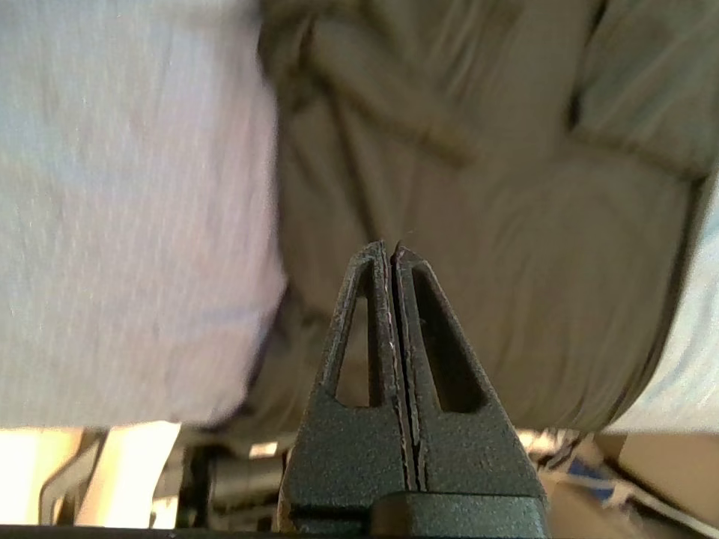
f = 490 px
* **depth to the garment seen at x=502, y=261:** 0.366 m
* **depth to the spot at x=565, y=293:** 0.395 m
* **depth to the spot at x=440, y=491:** 0.070 m
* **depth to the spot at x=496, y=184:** 0.347 m
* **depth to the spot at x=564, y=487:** 1.319 m
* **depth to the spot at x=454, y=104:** 0.305 m
